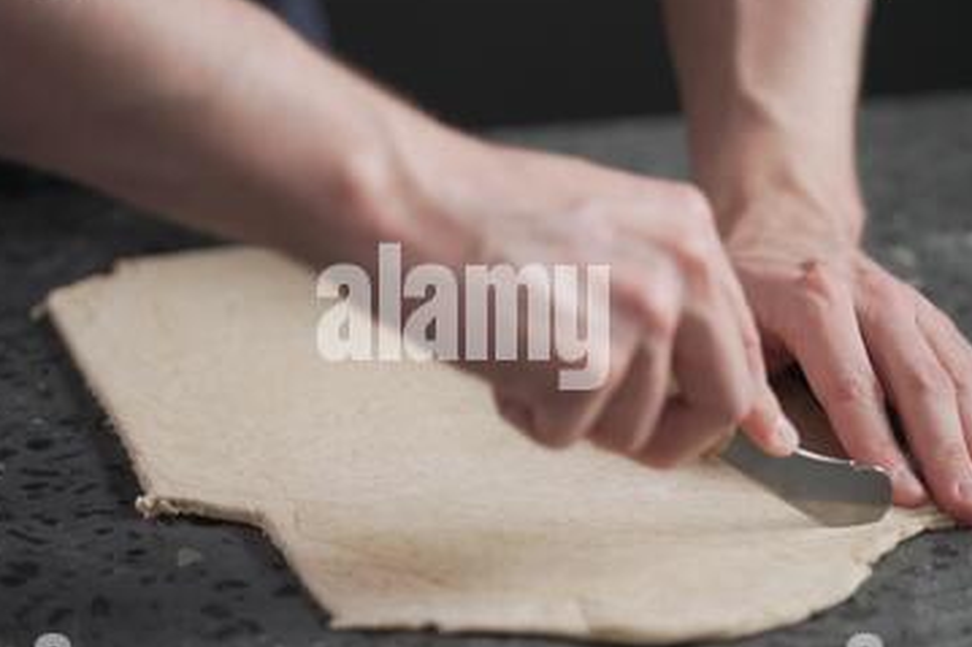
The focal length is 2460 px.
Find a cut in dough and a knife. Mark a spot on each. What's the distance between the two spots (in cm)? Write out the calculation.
Cut in dough: at (423, 477), depth ≈ 101.1 cm
Knife: at (816, 483), depth ≈ 96.3 cm
Gap across the image ≈ 15.4 cm
Depth gap = 101.1 - 96.3 = 4.8 cm
Distance = sqrt(gap across the image^2 + depth gap^2) = sqrt(15.4^2 + 4.8^2) = 16.1 cm
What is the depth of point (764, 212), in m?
1.137
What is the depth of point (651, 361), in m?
0.849
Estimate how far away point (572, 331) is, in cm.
84.4
